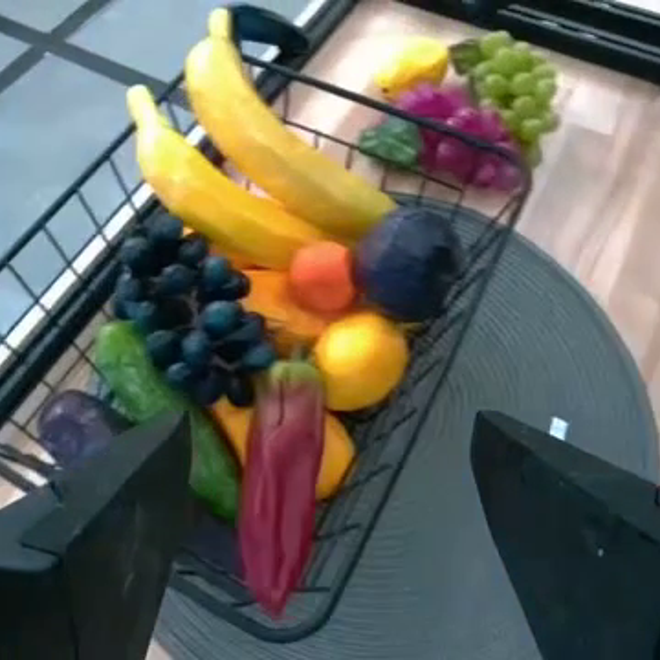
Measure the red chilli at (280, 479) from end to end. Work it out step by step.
True size ≈ 12.2 cm
Edge pixels: (265, 612), (294, 362)
Size in pixels = √((294 - 265)² + (612 - 362)²) = 252 px
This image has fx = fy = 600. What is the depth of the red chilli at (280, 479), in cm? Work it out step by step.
Distance = focal length × true size / size in pixels = 600 × 12.2 / 252 = 29.0 cm
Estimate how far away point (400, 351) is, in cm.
33.6
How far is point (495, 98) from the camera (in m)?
0.479
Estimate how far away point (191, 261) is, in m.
0.328
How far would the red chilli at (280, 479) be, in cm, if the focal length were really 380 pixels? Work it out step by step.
Distance = focal length × true size / size in pixels = 380 × 12.2 / 252 = 18.4 cm
